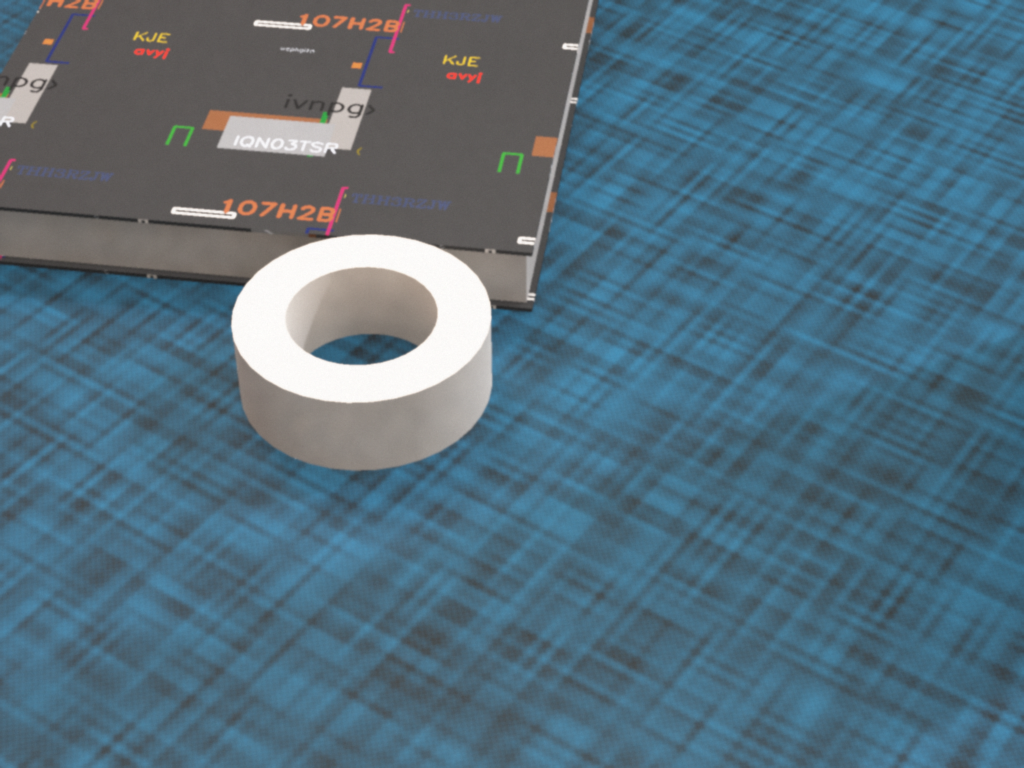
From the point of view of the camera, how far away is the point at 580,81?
1.726 ft

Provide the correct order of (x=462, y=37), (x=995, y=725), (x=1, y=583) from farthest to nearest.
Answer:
(x=462, y=37)
(x=1, y=583)
(x=995, y=725)

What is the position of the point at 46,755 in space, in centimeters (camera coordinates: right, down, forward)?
(-8.3, 6.7, 36.9)

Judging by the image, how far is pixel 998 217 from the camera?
0.485 m

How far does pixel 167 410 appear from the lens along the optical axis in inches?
17.19

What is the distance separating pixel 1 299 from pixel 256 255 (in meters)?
0.058

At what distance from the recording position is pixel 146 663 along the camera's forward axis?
38.5 centimetres

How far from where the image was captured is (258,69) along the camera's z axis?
502 mm

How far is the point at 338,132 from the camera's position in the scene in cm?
48.3

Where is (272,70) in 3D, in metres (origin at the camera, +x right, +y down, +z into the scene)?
(-0.058, -0.076, 0.502)

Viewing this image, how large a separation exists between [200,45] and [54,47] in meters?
0.036

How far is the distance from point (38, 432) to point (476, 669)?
0.113 m

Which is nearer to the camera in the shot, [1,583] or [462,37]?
[1,583]

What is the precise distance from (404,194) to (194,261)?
0.050 meters

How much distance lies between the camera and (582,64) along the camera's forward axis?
20.93 inches

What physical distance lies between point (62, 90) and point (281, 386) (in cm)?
12.5

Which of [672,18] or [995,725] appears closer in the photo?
[995,725]

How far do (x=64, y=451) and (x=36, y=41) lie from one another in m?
0.133

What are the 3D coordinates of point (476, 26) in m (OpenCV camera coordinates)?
(-0.009, -0.090, 0.516)

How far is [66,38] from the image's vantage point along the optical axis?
51.3cm

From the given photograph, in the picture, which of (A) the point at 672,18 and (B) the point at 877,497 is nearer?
(B) the point at 877,497

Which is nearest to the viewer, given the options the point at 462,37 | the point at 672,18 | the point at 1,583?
the point at 1,583

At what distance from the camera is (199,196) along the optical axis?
0.464 meters
